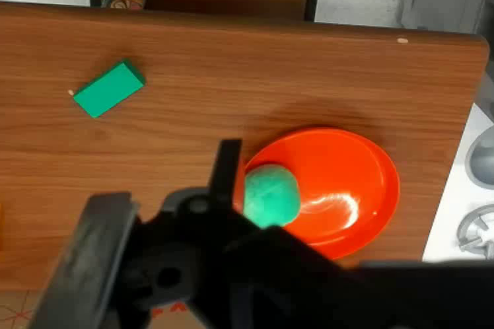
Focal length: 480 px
Of the green block and the orange plate, the shallower in depth is the green block.
The green block is roughly 29 mm across.
Based on the photo, the length of the green block is estimated at 66 mm.
Looking through the camera, the table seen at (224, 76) is about 464 mm away.
